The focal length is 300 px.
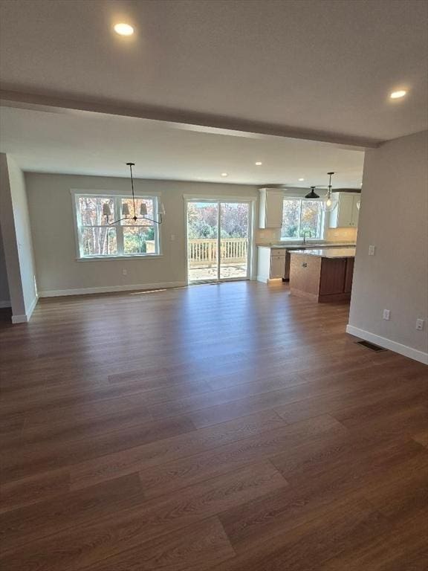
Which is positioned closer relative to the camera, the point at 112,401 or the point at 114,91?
the point at 114,91

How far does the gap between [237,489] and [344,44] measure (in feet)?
8.14

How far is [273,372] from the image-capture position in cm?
307

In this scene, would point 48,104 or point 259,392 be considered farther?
point 259,392

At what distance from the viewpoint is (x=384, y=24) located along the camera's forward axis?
1.41 metres

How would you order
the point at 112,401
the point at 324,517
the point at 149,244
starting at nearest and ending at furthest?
the point at 324,517
the point at 112,401
the point at 149,244

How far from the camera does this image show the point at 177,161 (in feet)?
15.3

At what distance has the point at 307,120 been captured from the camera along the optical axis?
2.70 meters

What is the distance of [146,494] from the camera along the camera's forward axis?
1.70 m

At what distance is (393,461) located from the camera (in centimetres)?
193

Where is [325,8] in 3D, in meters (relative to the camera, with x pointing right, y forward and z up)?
(0.49, 1.32, 1.20)

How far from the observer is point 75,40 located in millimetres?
1572

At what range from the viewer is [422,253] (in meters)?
3.21

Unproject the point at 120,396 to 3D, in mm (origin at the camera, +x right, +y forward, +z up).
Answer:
(-820, 2662, -976)

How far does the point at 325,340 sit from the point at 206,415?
2201 millimetres

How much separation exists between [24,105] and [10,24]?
2.84ft

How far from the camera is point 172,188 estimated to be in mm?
6922

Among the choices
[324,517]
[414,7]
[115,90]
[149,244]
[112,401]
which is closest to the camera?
[414,7]

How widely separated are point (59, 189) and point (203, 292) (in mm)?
3585

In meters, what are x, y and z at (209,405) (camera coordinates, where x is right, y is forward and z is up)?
(-0.04, 2.53, -1.00)

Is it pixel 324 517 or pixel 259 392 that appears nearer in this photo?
pixel 324 517

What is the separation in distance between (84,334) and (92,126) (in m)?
2.59

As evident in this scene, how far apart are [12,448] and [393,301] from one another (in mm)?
3904
